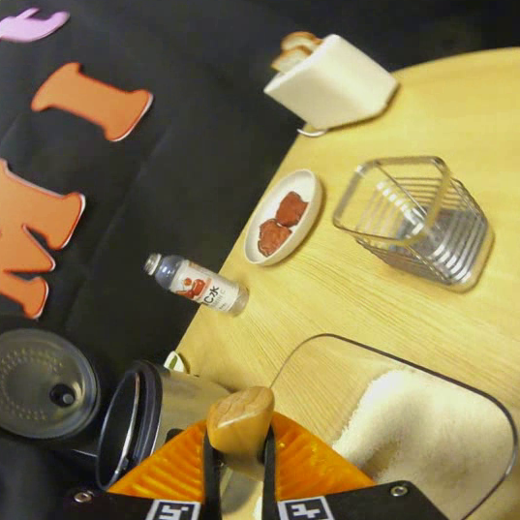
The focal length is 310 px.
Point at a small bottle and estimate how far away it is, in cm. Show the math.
Position in the image: (195, 282)
Endpoints: (147, 261), (244, 305)
Span in the image = √((244 − 147)² + (305 − 261)²) = 107 px
Real span ≈ 19.0 cm
Depth = focal length × real span ÷ span in the image = 310 × 19.0 ÷ 107 = 55.0 cm
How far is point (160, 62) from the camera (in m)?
0.576
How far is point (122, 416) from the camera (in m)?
0.412
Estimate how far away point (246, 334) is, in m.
0.522
